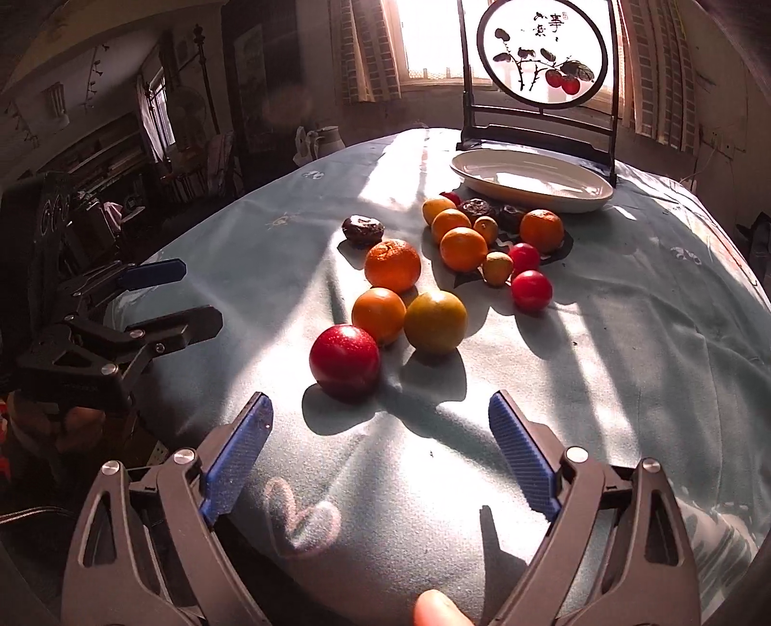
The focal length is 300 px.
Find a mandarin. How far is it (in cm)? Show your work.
Pixel: (392, 266)
Endpoints: (365, 258), (420, 272)
Size in the image = sqrt((420 - 365)**2 + (272 - 258)**2) = 57 px
True size ~ 4.3 cm
Distance from the camera = focal length * true size / size in the image = 300 * 4.3 / 57 = 22.6 cm
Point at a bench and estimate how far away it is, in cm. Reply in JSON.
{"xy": [627, 347], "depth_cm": 15.4}
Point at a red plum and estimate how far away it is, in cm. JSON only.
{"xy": [345, 361], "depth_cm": 14.7}
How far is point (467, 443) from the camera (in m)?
0.123
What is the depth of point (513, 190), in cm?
28.9
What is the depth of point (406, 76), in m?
1.049
